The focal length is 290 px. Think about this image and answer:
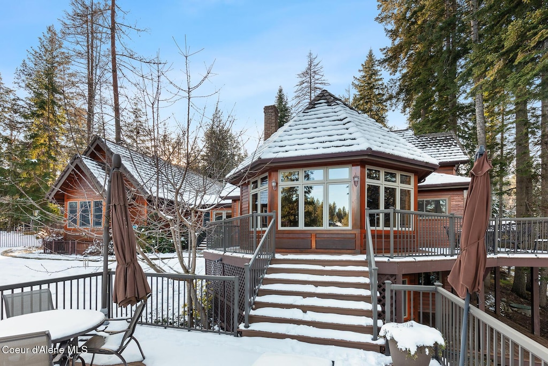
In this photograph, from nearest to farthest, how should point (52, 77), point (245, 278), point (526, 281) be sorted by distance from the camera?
point (245, 278)
point (526, 281)
point (52, 77)

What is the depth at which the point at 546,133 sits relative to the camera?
1174 cm

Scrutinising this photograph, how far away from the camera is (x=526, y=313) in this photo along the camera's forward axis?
11781 mm

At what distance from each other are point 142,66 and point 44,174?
20670 millimetres

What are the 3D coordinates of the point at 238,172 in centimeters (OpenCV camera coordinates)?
(-118, -36, 970)

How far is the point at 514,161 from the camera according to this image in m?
16.2

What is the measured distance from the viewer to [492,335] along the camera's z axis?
7.98 meters

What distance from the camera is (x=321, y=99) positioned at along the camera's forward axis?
11094mm

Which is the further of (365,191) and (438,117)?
(438,117)

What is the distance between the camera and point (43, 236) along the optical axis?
17141 millimetres

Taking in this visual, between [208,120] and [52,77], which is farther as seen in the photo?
[52,77]

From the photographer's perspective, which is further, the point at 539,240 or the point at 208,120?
the point at 539,240

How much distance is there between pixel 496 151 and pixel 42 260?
79.1ft

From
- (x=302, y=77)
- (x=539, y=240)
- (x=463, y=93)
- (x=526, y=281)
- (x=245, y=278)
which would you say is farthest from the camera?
(x=302, y=77)

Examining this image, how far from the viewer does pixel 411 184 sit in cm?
946

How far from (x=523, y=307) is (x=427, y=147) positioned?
8.31 meters

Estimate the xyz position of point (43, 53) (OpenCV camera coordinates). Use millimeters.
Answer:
(-17259, -9662, 21891)

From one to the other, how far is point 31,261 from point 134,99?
11605 millimetres

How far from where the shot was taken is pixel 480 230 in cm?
286

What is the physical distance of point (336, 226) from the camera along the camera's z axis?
838 cm

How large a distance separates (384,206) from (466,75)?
7.93m

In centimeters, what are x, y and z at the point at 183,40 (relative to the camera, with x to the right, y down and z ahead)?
(-198, -312, 643)

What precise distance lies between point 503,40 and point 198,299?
1351 centimetres
